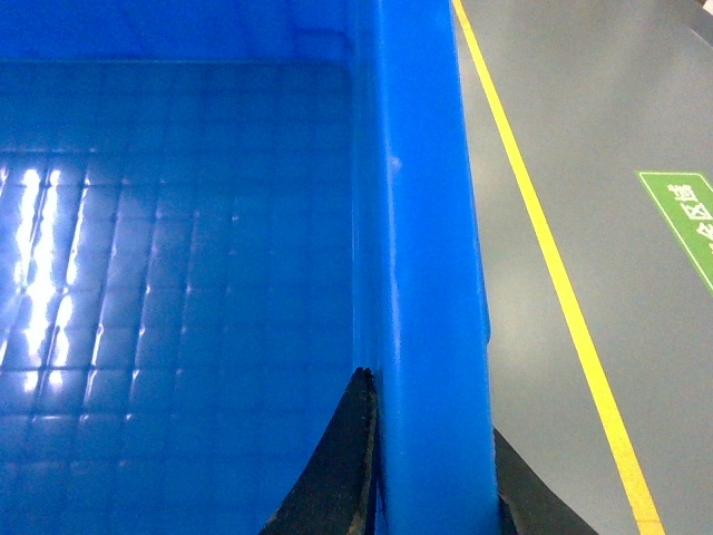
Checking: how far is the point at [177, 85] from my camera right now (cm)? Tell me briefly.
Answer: 26.5 cm from the camera.
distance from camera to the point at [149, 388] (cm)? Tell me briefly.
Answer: It's 21.8 cm away.
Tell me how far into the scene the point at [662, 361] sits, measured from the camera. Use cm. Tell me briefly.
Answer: About 122.5 cm from the camera.
